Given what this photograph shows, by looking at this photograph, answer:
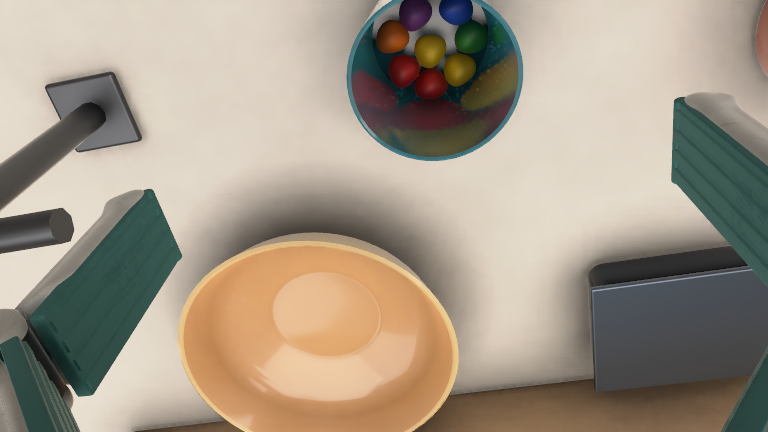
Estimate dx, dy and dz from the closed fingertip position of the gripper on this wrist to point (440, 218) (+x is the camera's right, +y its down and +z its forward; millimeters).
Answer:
(30, 11, 218)

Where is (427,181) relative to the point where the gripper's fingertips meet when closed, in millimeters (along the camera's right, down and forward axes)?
(21, -12, 205)

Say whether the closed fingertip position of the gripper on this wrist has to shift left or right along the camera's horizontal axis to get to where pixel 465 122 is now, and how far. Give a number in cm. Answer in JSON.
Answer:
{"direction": "right", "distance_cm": 3.4}

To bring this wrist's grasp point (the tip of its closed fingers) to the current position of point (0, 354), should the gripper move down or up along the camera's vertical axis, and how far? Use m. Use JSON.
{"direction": "down", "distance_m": 0.037}

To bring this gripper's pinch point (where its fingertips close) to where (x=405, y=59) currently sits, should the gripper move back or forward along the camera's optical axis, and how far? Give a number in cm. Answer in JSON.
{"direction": "forward", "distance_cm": 14.7}

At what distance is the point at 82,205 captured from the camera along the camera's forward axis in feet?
1.30

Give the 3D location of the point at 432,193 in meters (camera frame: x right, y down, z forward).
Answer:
(0.031, -0.014, 0.381)

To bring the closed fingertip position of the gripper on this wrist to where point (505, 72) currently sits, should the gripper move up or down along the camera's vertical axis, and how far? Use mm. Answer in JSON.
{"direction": "up", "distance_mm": 58}

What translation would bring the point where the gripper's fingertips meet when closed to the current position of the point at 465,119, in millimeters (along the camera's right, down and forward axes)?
(34, -39, 129)

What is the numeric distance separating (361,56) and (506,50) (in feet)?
0.22

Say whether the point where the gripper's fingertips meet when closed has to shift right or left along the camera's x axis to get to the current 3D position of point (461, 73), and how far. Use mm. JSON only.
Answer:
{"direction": "right", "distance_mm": 34}

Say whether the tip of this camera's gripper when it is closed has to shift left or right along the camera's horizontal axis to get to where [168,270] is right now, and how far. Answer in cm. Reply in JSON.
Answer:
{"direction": "left", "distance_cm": 6.9}

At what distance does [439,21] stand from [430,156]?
0.281 ft

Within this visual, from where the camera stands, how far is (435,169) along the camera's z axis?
0.37 metres

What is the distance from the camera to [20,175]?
0.28 metres

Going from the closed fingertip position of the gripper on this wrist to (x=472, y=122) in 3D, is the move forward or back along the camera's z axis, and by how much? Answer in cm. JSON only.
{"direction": "forward", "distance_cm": 12.2}

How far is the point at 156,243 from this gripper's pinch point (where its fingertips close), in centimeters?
7.4

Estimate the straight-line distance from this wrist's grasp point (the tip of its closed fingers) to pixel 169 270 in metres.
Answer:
0.07

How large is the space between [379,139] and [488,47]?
9.2cm

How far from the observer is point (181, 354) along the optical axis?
1.276 feet
